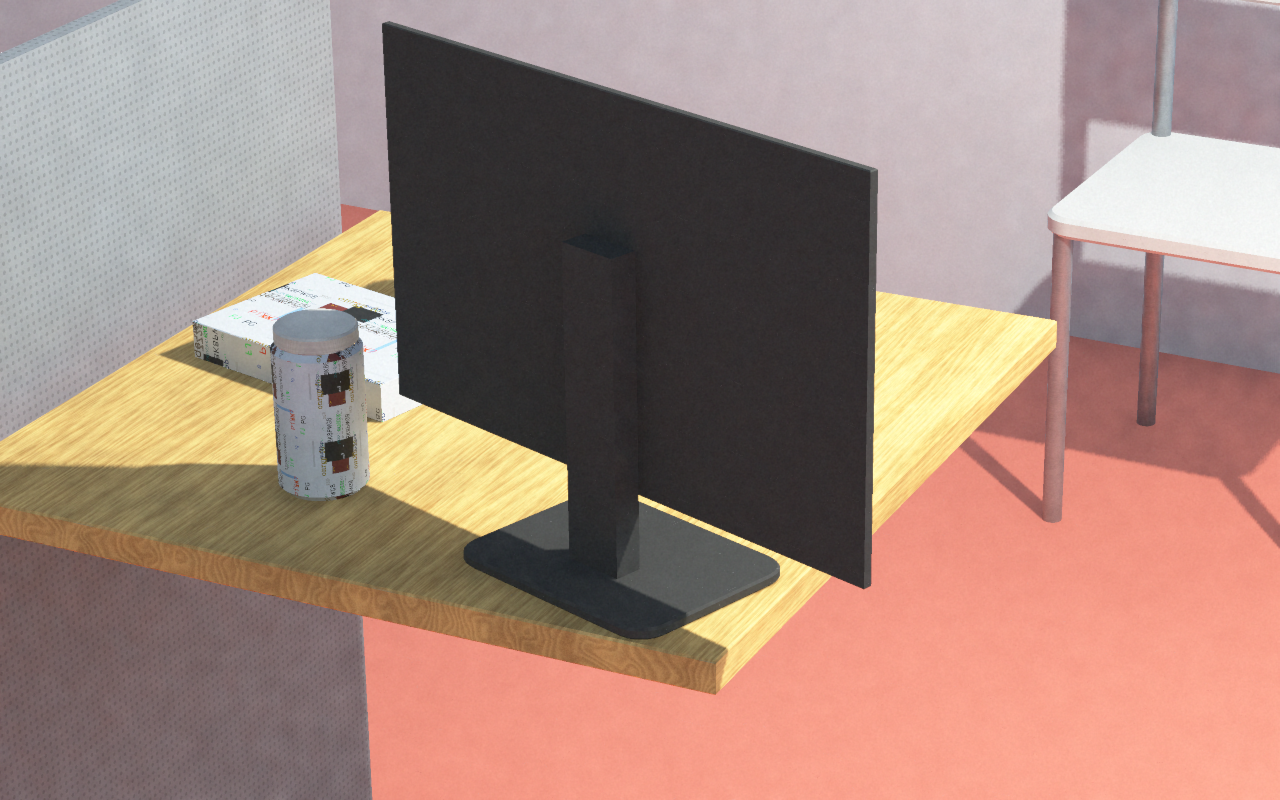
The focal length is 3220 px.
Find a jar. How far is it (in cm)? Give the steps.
Position in the image: (319, 404)
Opposite edges: (314, 309), (324, 500)
Size in the image = √((324 − 314)² + (500 − 309)²) = 191 px
Actual size ≈ 16.1 cm
Depth = focal length × actual size ÷ size in the image = 3220 × 16.1 ÷ 191 = 271.4 cm
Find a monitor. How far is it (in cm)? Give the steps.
Position in the image: (635, 328)
Opposite edges: (621, 635), (630, 94)
Size in the image = √((630 − 621)² + (635 − 94)²) = 541 px
Actual size ≈ 41.4 cm
Depth = focal length × actual size ÷ size in the image = 3220 × 41.4 ÷ 541 = 246.4 cm
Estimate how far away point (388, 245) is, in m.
3.267
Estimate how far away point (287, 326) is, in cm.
267.2
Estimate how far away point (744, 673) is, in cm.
415.8
